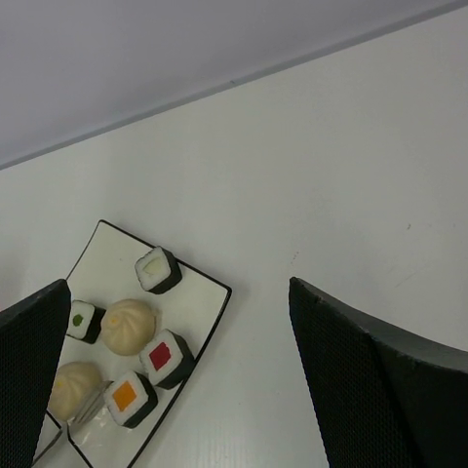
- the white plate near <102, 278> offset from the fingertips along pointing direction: 0.18 m
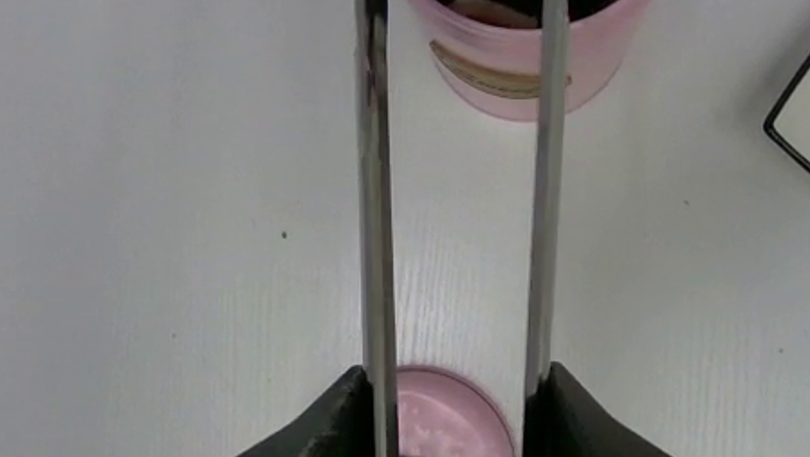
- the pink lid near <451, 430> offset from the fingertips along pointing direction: 0.10 m
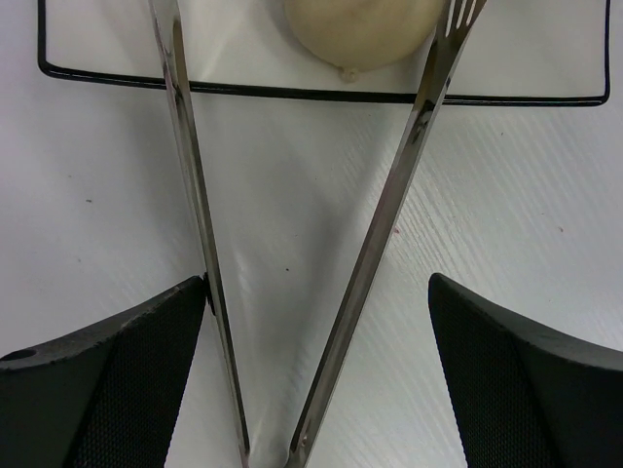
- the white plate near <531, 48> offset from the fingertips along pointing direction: 0.08 m
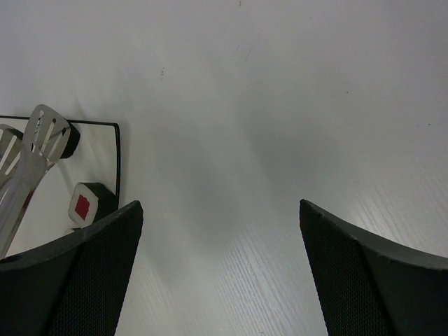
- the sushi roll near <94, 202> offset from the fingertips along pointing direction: 0.07 m
